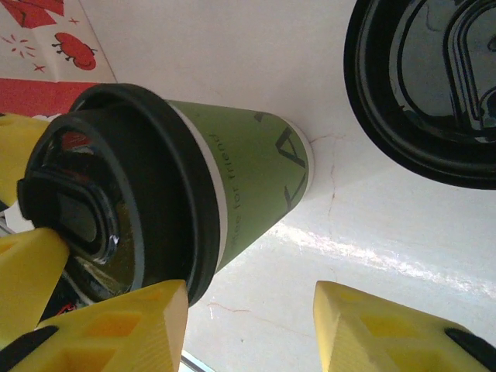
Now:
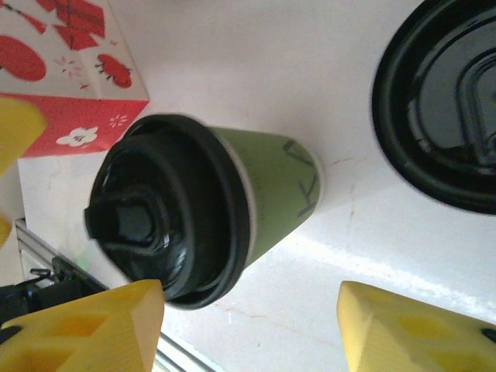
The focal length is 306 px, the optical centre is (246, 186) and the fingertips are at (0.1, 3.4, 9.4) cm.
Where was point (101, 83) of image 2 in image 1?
[59, 64]
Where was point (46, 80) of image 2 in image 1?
out of view
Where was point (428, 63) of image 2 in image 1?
[411, 13]
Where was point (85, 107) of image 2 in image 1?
[42, 90]
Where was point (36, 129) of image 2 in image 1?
out of view
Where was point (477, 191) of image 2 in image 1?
[471, 162]
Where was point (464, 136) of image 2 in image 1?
[454, 98]
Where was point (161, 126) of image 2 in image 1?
[107, 100]
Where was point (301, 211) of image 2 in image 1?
[285, 200]
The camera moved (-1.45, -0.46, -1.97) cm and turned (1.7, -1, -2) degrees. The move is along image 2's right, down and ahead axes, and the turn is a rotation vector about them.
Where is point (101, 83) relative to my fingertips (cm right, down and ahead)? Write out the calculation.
Same point in image 1: (59, 64)
Lens distortion: small
Corrected for the turn = (59, 64) rotated by (-1.7, 1, 2) degrees = (72, 69)
Parallax in x = 72 − 101 = -29 px
Pixels from centre = 72 − 246 = -174 px
Depth = (focal length × move right − pixels from centre × move ahead) ÷ parallax = (306 × (-1.45) − (-174) × (-1.97)) ÷ (-29) = (-443.7 − 342.78) ÷ (-29) = -786.48 ÷ (-29) = 27.1 cm
Right of the camera ≈ -13.0 cm
Down from the camera ≈ -9.2 cm
Offset = (right, down, depth) − fingertips = (-13.0, -9.2, 27.1) − (0.1, 3.4, 9.4) = (-13.1, -12.6, 17.7) cm
Would the fingertips close on that exact spot? no
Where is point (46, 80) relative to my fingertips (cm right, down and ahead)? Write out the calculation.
Same point in image 1: out of view, so can't triangulate
Estimated depth ≈ 24.1 cm
Right of the camera ≈ -16.0 cm
Down from the camera ≈ -8.4 cm
Offset = (right, down, depth) − fingertips = (-16.0, -8.4, 24.1) − (0.1, 3.4, 9.4) = (-16.1, -11.8, 14.7) cm
Would the fingertips close on that exact spot? no
